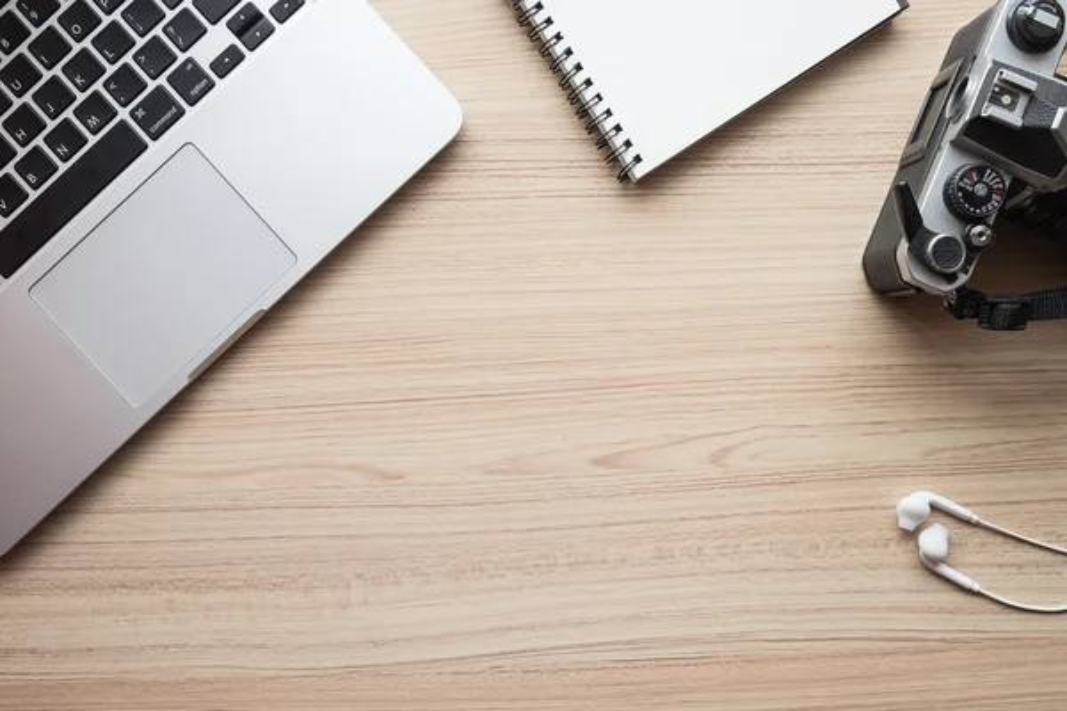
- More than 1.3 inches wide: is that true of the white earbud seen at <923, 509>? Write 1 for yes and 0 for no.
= 0
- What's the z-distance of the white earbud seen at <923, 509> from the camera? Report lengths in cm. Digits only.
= 81.9
